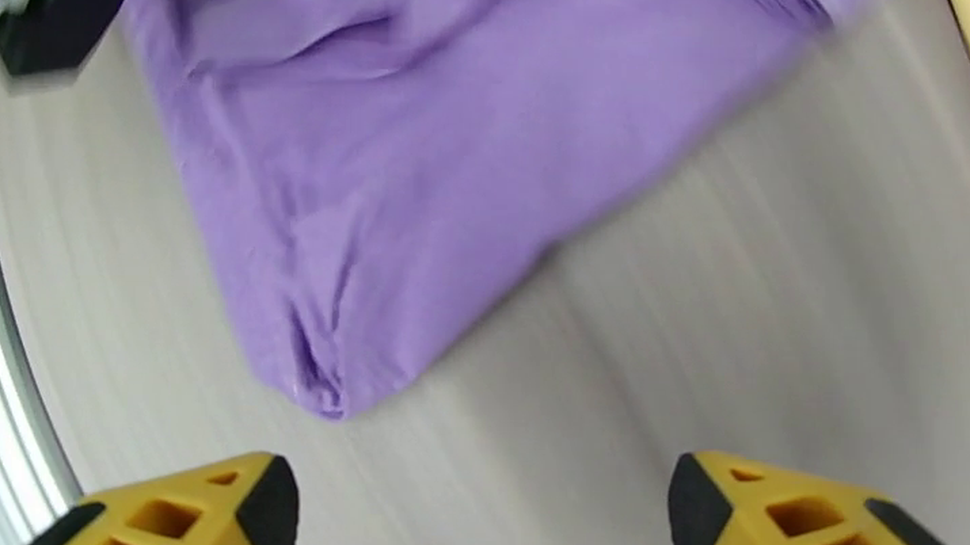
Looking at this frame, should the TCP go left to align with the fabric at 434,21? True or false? true
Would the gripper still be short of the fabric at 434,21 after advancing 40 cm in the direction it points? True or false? false
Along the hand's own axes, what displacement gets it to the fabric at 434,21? left by 2.5 cm; up by 5.0 cm; forward by 16.5 cm
